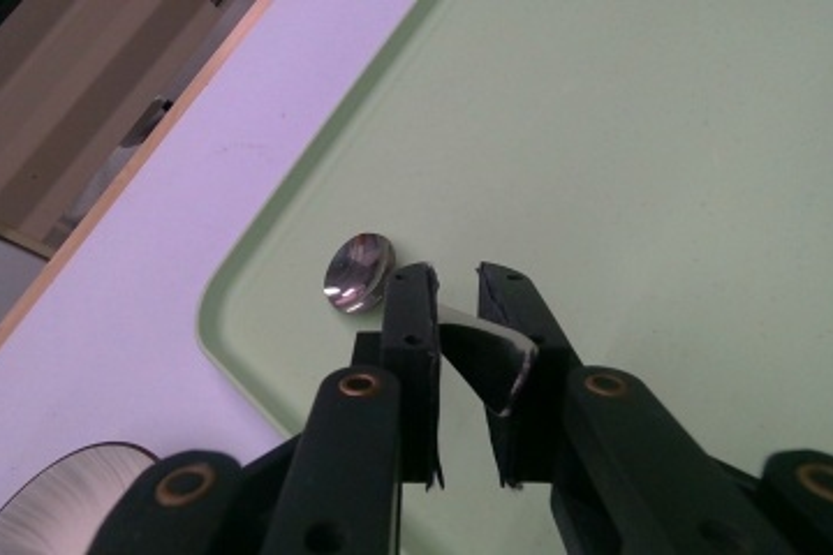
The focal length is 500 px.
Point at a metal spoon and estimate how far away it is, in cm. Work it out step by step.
Position in the image: (364, 260)
Edges: (343, 311), (373, 234)
Size in pixels = √((373 − 343)² + (311 − 234)²) = 83 px
Actual size ≈ 3.6 cm
Depth = focal length × actual size / size in pixels = 500 × 3.6 / 83 = 21.7 cm
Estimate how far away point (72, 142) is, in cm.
121.6
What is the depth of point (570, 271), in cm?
17.1
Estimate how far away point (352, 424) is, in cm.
6.4
